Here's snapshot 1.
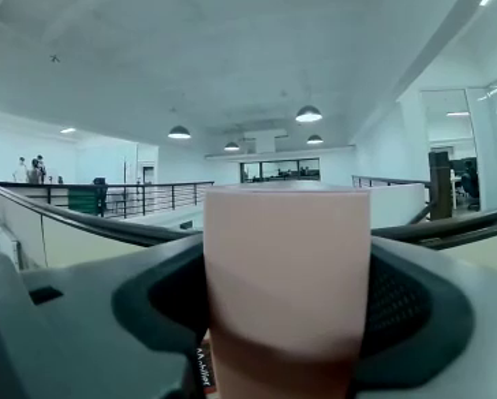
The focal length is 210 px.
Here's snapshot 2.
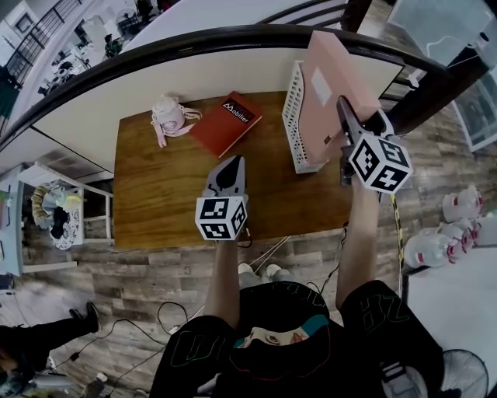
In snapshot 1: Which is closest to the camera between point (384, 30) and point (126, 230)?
The closer one is point (126, 230).
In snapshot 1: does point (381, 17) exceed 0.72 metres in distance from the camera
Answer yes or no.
yes
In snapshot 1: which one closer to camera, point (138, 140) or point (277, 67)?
That would be point (277, 67).
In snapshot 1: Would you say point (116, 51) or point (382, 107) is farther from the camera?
Point (116, 51) sits farther back.
